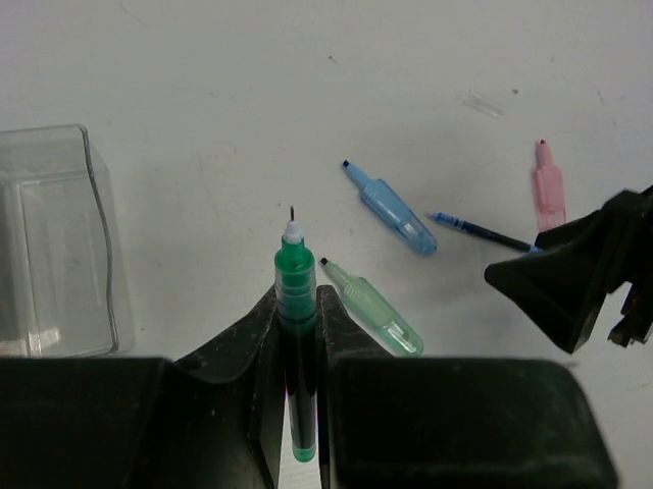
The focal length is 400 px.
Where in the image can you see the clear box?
(61, 239)

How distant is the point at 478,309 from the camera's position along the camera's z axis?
14.60 inches

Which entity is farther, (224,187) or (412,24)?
(412,24)

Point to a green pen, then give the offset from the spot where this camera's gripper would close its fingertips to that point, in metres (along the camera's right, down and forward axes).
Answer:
(295,267), offset (0.000, -0.012, -0.060)

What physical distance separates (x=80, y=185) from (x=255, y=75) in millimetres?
185

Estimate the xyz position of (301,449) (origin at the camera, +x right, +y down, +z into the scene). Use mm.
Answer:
(-6, 72, 143)

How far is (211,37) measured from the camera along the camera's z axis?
380 mm

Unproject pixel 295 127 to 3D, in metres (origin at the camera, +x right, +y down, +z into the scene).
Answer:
(-0.022, -0.113, 0.375)

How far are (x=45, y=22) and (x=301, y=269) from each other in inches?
16.15

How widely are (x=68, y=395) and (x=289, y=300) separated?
64 mm

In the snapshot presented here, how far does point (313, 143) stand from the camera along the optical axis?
14.79 inches

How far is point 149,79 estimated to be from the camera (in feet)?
1.18

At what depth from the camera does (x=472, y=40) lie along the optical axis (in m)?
0.44

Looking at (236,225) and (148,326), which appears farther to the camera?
(236,225)

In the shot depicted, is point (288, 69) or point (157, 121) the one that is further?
point (288, 69)

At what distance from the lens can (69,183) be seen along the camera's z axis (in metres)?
0.33

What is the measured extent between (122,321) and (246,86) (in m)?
0.24

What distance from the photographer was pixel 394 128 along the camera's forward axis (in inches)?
15.57

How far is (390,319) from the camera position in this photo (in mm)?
341
